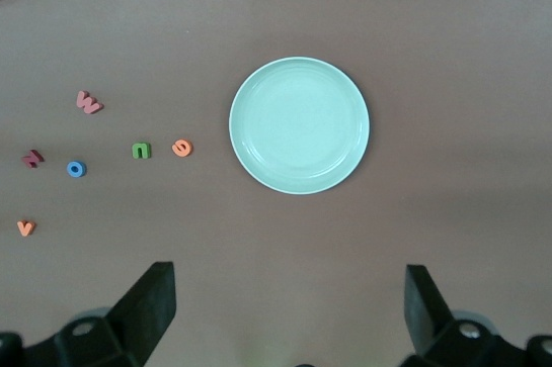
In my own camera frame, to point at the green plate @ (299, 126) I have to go up.
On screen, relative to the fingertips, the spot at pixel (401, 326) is lower.
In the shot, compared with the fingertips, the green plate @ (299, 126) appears higher.
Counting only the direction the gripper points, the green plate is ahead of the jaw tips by 417 mm.
